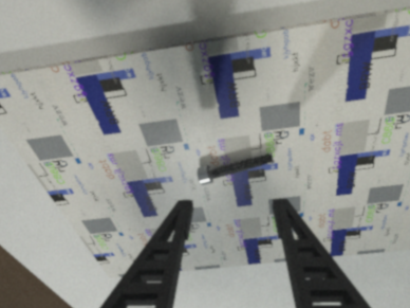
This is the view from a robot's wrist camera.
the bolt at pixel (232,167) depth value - 11.9 centimeters
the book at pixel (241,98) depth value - 10.6 centimeters
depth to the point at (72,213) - 15.5 centimeters
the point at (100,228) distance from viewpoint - 16.0 centimeters
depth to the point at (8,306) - 213.3 centimeters
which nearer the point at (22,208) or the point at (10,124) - The point at (10,124)
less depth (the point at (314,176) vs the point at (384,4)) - The point at (384,4)
